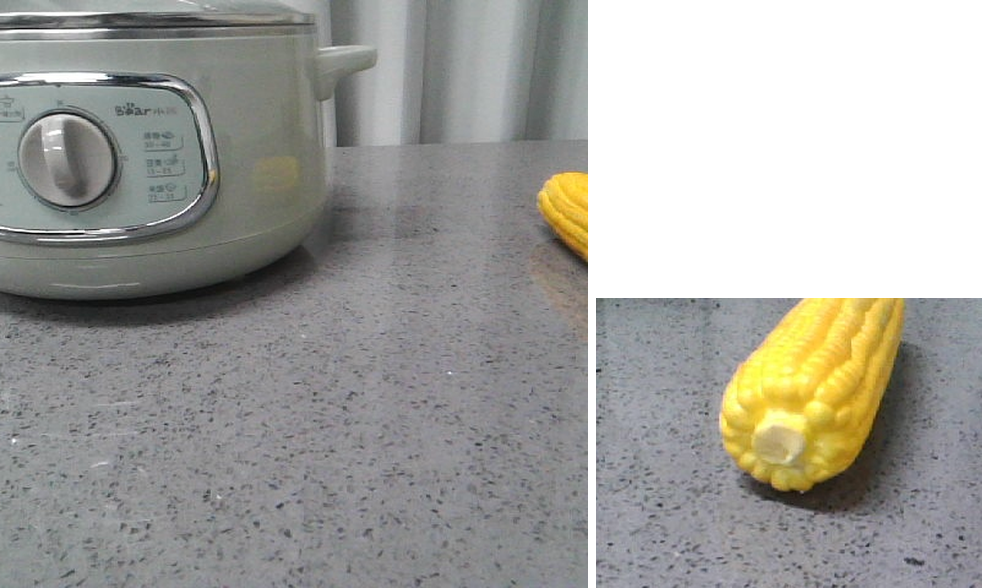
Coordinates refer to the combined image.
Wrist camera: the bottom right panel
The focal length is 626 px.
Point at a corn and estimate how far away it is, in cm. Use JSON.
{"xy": [818, 370], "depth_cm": 19.4}
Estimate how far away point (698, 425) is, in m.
0.248
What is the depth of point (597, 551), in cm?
18.7
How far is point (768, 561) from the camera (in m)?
0.192
